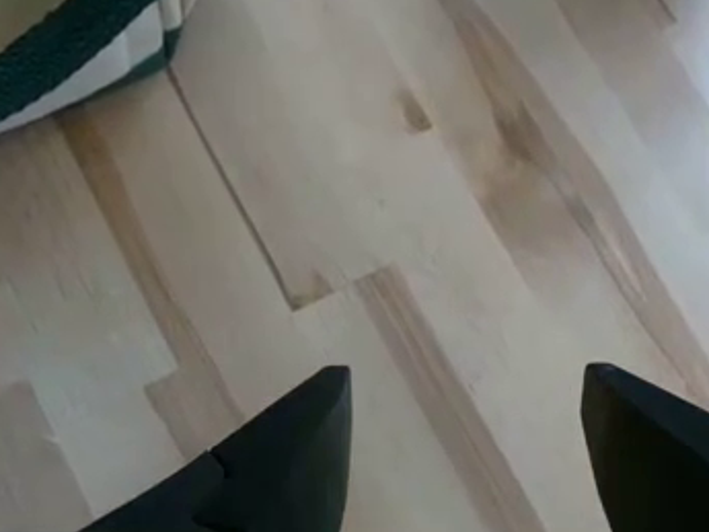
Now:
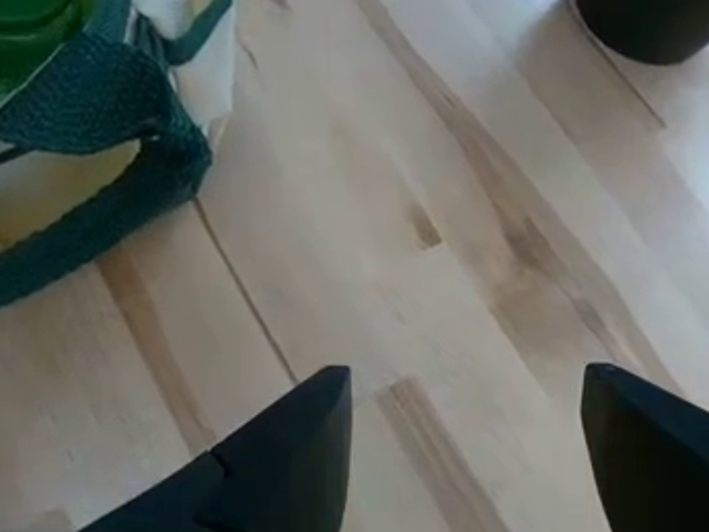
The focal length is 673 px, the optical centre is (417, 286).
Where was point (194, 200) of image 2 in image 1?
[166, 68]
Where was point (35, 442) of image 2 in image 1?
out of view
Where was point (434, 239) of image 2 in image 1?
[424, 124]
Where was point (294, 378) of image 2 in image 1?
[270, 260]
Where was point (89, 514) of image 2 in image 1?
[55, 394]
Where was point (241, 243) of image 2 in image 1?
[217, 116]
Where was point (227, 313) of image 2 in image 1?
[200, 189]
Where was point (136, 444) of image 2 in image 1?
[103, 319]
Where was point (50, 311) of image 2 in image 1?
[11, 177]
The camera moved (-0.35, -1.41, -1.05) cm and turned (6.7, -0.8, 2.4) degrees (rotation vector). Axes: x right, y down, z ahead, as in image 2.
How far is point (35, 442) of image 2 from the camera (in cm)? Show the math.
Same point in image 1: out of view, so can't triangulate
Estimated depth ~ 23.1 cm
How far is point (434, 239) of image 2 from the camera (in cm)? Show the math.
Same point in image 1: (424, 124)
Lens distortion: small
Corrected for the turn = (424, 124) rotated by (-6.7, 0.8, -2.4) degrees = (428, 205)
Disparity in y = 205 - 239 = -34 px
Pixels from centre = 205 - 286 = -81 px
Depth = (focal length * move down - pixels from centre * move ahead) / disparity = (673 * (-1.41) - (-81) * (-1.05)) / (-34) = (-948.93 - 85.05) / (-34) = -1033.98 / (-34) = 30.4 cm
